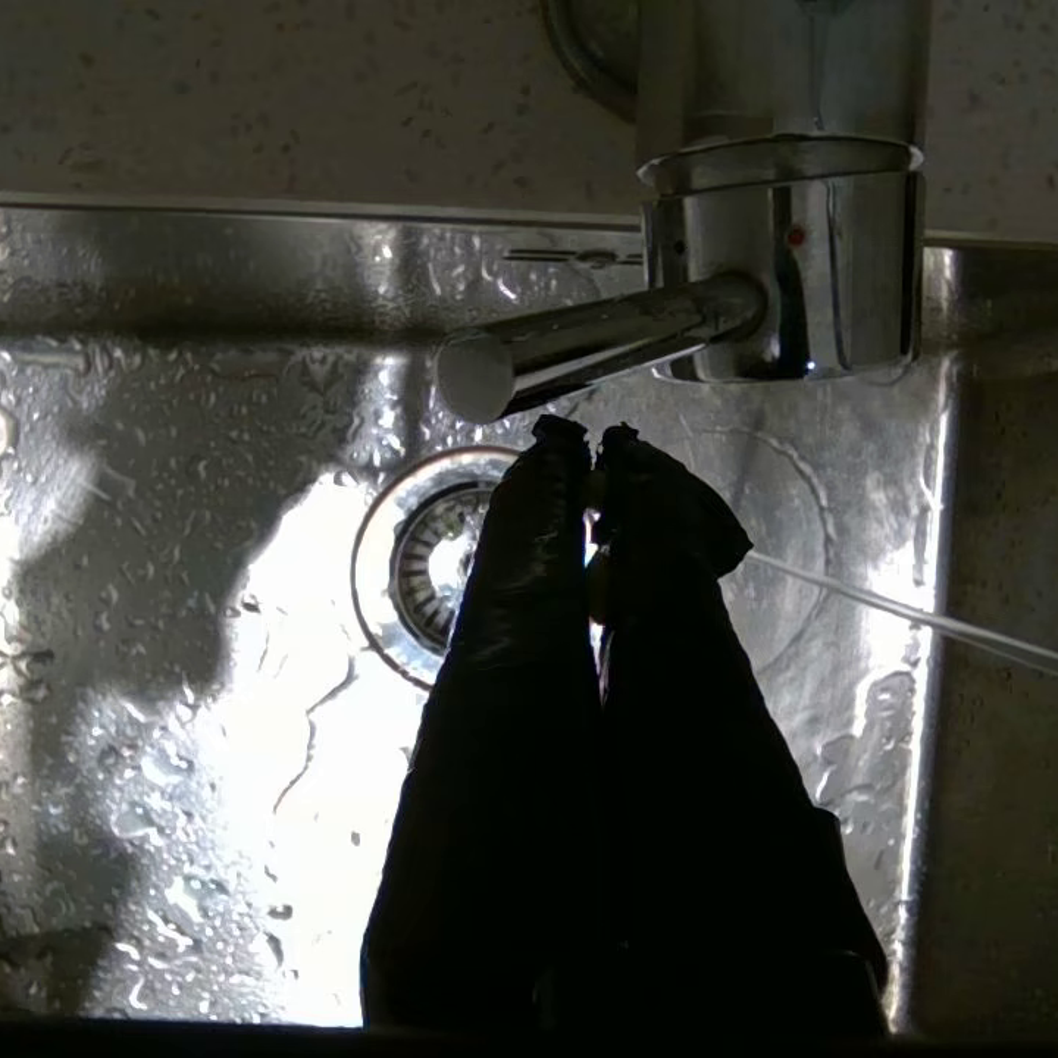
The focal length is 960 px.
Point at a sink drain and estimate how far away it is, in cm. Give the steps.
Position in the image: (419, 534)
Opposite edges: (380, 653), (453, 450)
Apparent span = √((453 − 380)² + (653 − 450)²) = 216 px
Physical span ≈ 10.0 cm
Depth = focal length × physical span / apparent span = 960 × 10.0 / 216 = 44.4 cm
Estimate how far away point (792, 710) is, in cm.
49.2
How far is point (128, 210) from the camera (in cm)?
20.8
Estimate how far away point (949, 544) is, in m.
0.47
